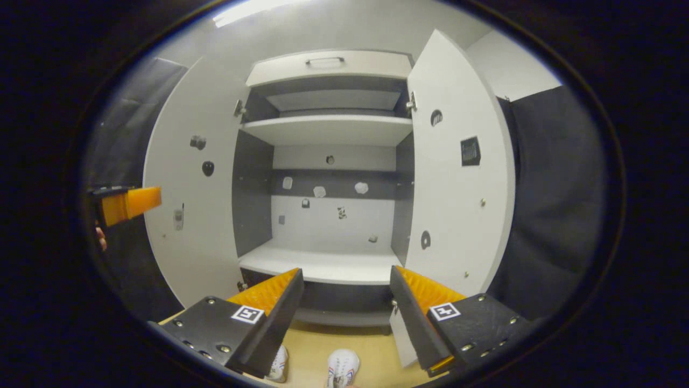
does pixel column 428, row 179 sit further than 0.8 m away from the lens

nope

does pixel column 410, row 109 sit further than 0.21 m away from the lens

yep

does pixel column 230, row 209 sit further than 0.8 m away from the lens

nope

does pixel column 358, row 140 sit further than 0.3 m away from the lens

yep

does pixel column 385, row 272 sit further than 0.22 m away from the lens

yep

